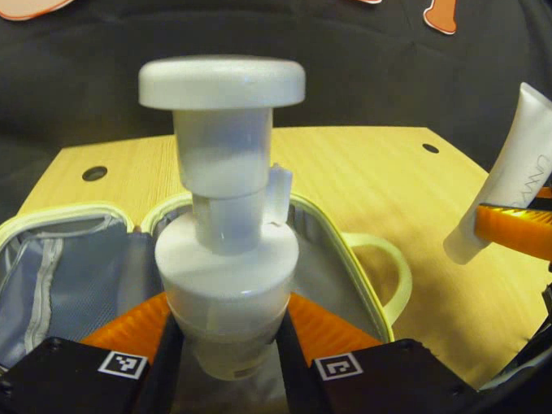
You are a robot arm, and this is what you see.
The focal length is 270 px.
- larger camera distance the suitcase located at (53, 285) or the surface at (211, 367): the suitcase located at (53, 285)
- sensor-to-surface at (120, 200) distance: 39.9 cm
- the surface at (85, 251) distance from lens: 26.4 cm
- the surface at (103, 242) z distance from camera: 27.8 cm
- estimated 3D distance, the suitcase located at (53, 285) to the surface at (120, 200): 22.6 cm
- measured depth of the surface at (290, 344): 9.5 cm
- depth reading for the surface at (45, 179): 40.8 cm
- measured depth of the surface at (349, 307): 24.0 cm
